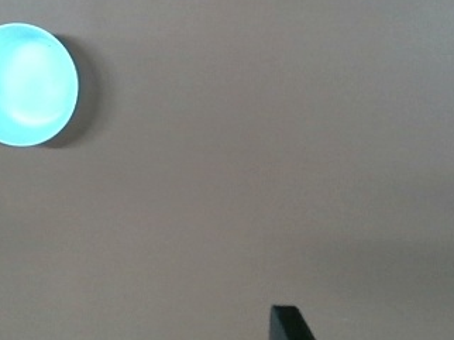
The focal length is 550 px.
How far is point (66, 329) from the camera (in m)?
0.598
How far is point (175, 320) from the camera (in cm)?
57.8
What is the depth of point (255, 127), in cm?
54.1
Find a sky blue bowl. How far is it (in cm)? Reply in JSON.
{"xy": [17, 74], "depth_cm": 56.5}
